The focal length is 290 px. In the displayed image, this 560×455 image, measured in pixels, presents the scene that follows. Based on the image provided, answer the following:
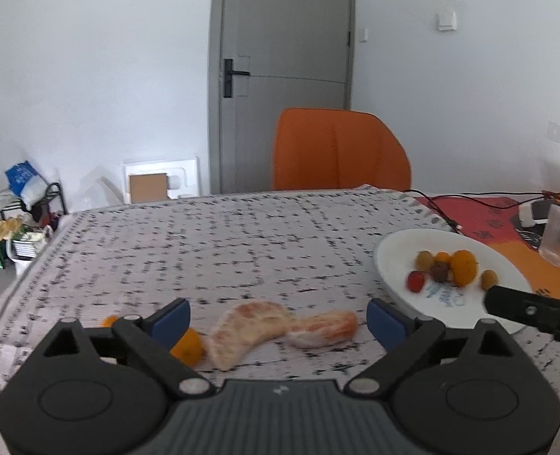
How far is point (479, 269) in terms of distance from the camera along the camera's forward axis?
31.7cm

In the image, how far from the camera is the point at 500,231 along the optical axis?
48.0 centimetres

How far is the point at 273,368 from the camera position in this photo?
0.704ft

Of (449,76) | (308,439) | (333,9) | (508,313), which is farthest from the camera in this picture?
(333,9)

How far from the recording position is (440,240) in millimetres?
356

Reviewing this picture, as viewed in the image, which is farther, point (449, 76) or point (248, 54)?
point (248, 54)

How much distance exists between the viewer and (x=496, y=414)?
39 mm

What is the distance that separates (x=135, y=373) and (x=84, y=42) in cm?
191.3

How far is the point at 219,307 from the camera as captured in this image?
275 mm

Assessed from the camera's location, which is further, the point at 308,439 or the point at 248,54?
the point at 248,54

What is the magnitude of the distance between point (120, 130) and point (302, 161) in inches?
50.34

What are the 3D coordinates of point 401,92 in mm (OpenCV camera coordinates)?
(599, -669, 1229)

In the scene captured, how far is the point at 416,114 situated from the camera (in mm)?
1151

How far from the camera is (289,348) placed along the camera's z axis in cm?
23.5

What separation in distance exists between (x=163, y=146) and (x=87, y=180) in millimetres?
559

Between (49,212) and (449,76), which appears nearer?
(449,76)

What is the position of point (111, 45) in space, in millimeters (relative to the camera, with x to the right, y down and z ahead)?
(-971, -1054, 1212)

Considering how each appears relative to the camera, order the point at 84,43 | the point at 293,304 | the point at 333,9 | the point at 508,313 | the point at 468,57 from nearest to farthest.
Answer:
the point at 508,313 < the point at 293,304 < the point at 468,57 < the point at 84,43 < the point at 333,9

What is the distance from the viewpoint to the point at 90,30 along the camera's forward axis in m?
1.11

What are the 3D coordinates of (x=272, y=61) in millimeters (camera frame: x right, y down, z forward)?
(-47, -979, 1506)

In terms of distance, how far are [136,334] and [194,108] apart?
1685 millimetres

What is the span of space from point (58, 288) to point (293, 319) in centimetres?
28.1

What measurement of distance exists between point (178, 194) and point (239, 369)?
1.63 meters
